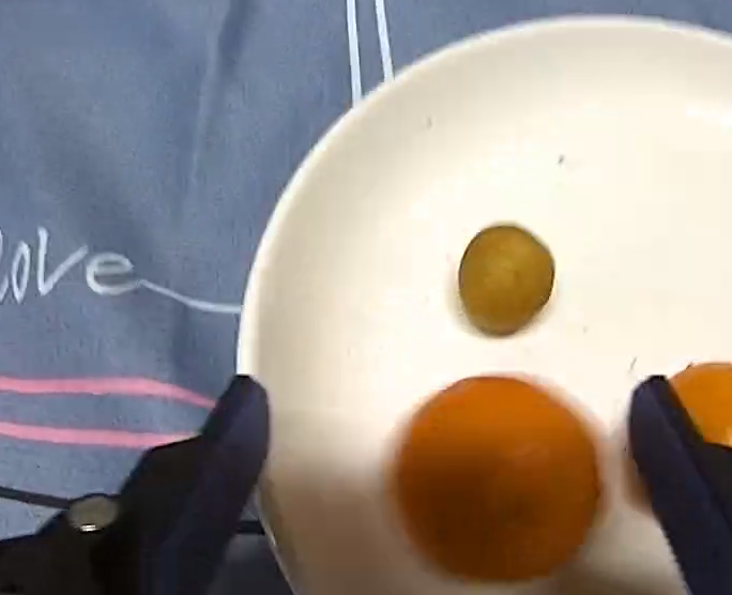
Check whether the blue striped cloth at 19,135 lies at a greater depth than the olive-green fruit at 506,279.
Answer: yep
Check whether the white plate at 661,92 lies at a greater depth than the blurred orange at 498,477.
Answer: yep
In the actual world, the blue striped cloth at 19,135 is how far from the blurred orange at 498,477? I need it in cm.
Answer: 21.5 centimetres
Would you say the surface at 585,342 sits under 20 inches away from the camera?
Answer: yep
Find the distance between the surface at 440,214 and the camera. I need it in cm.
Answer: 19.8 centimetres
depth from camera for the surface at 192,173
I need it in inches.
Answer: 8.6 inches
